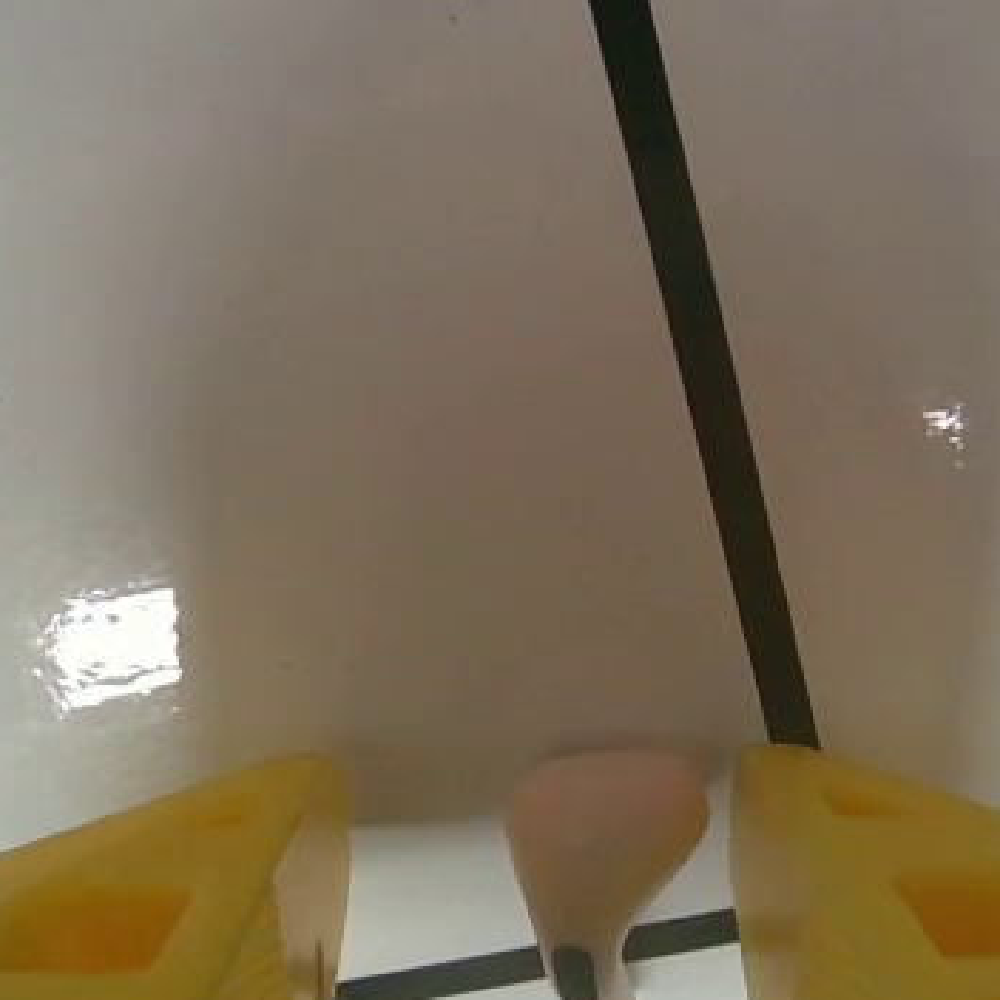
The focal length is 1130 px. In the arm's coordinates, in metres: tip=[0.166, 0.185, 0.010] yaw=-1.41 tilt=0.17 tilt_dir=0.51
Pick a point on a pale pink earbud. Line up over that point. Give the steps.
Pale pink earbud: pixel (606, 825)
Where the gripper would land: (538, 809)
Offset right in the picture ≈ 0.006 m
Offset up in the picture ≈ -0.001 m
Picture right, in the arm's axes = (cos(yaw), sin(yaw)) = (cos(-1.41), sin(-1.41)) = (0.160, -0.987)
Picture up, in the arm's axes = (-sin(yaw), cos(yaw)) = (0.987, 0.160)
Move = offset right × picture right + offset up × picture up = 0.006 × (0.160, -0.987) + (-0.001) × (0.987, 0.160) = (0.000, -0.006) m
Goal = tip + move = (0.166, 0.185) + (0.000, -0.006) = (0.166, 0.179) m
Length of the move = √(0.000² + (-0.006)²) = 0.006 m
Lined up to begin with (within 0.02 m)? 0.006 < 0.02, so yes
